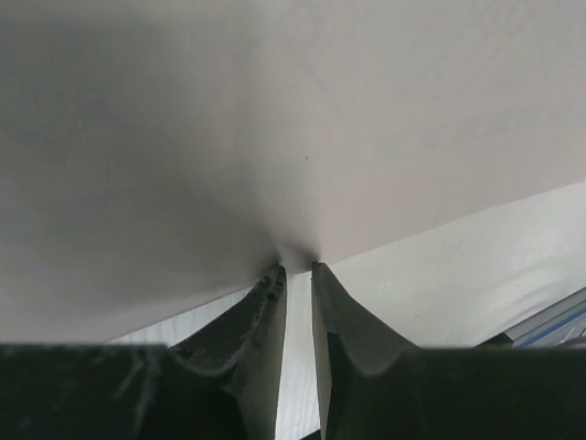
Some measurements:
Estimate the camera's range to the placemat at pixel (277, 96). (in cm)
About 10.6 centimetres from the camera.
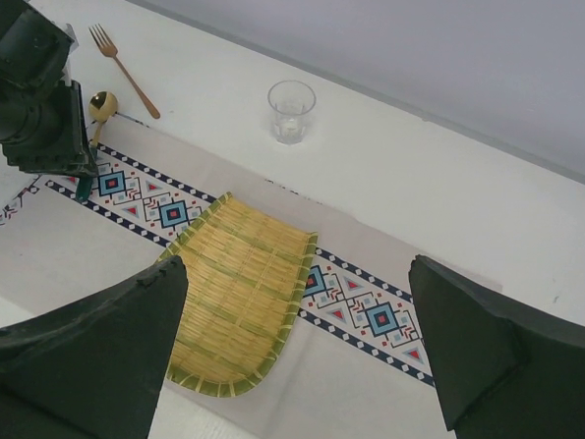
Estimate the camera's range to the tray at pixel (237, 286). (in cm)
About 44.6 centimetres from the camera.
